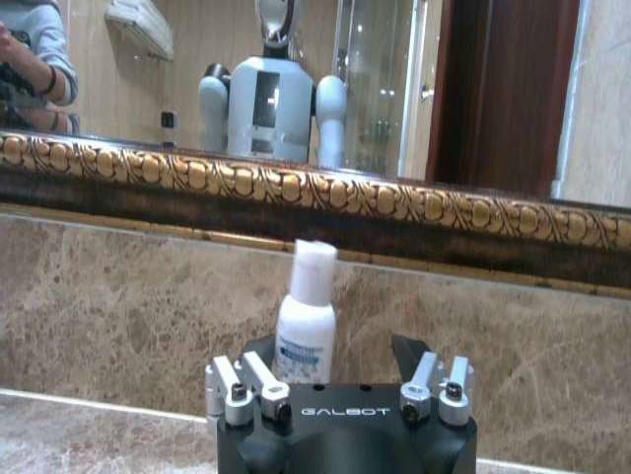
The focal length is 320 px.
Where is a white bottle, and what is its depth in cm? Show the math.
Position in the image: (306, 330)
Edges: (280, 310), (334, 314)
Apparent size = sqrt((334 - 280)**2 + (314 - 310)**2) = 54 px
Actual size ~ 3.6 cm
Distance = focal length * actual size / apparent size = 320 * 3.6 / 54 = 21.3 cm
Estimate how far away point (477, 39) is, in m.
1.297
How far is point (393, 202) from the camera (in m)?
0.263
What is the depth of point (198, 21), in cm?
268.7
